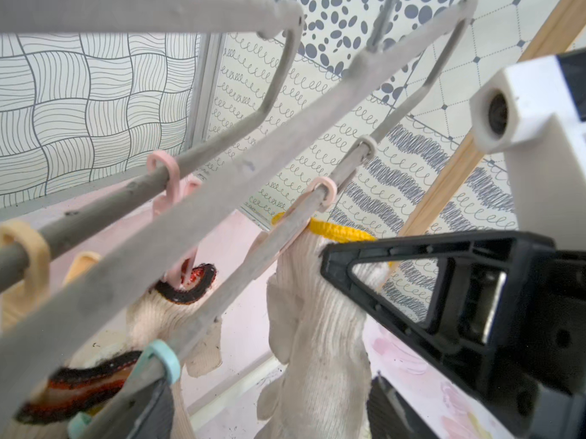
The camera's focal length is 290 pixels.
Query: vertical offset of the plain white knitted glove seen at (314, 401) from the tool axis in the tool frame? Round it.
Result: Offset is 2 inches down.
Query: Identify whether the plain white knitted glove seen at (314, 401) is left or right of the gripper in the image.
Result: Should be right.
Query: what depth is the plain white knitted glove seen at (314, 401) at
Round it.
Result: The plain white knitted glove seen at (314, 401) sits about 6 inches away.
